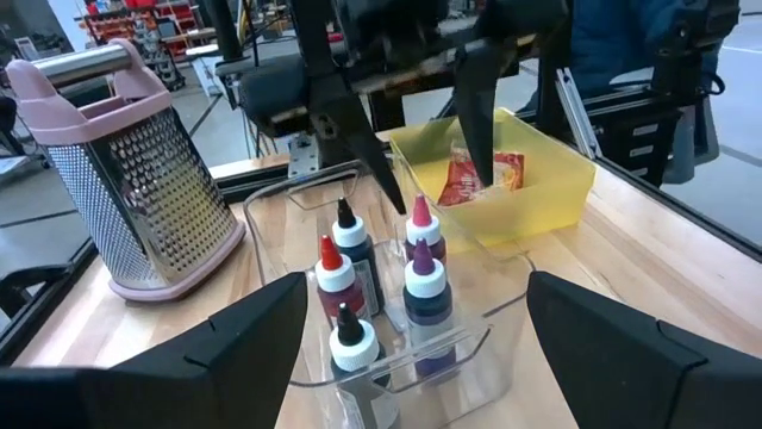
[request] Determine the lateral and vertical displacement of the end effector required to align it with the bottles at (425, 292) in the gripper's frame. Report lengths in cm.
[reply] 1.7 right, then 7.9 down
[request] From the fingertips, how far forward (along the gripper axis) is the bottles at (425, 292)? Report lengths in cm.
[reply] 12.9
